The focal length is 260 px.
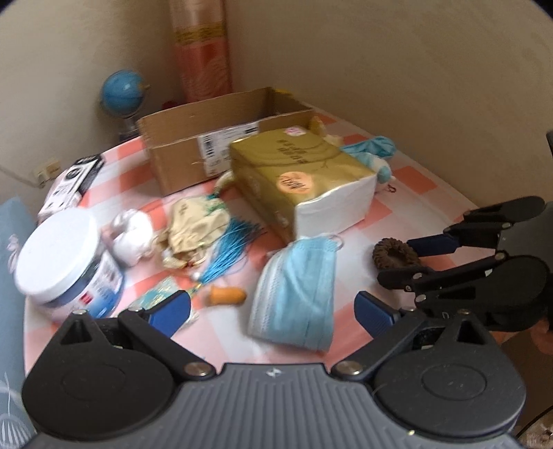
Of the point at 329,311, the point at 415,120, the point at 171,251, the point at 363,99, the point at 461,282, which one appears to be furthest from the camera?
the point at 363,99

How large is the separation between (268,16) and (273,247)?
62.0 centimetres

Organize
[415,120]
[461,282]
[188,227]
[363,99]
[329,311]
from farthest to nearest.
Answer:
[363,99], [415,120], [188,227], [329,311], [461,282]

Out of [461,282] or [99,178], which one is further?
[99,178]

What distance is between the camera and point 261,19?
0.516 m

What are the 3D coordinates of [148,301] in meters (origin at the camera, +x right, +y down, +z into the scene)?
(-0.098, 0.054, 0.180)

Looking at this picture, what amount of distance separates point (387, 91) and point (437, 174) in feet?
0.513

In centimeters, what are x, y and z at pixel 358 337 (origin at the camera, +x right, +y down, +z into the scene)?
(6.4, 7.9, 17.4)

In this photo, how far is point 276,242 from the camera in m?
0.245

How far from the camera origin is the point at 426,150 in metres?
0.332

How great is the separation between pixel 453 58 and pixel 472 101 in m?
0.063

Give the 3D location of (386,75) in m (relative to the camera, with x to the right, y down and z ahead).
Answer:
(0.183, -0.254, 0.331)

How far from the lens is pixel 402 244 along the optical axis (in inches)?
8.59

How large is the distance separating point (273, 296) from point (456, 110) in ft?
1.108

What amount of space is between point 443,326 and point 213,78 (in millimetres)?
947

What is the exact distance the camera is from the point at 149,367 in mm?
56

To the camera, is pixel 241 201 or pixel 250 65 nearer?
pixel 241 201

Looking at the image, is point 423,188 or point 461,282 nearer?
point 461,282

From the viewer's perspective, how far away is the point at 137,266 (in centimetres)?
22.9

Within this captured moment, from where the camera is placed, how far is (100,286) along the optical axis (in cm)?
17.4

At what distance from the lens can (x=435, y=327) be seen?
0.076 meters

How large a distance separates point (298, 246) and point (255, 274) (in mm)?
49

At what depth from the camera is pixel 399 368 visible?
56mm
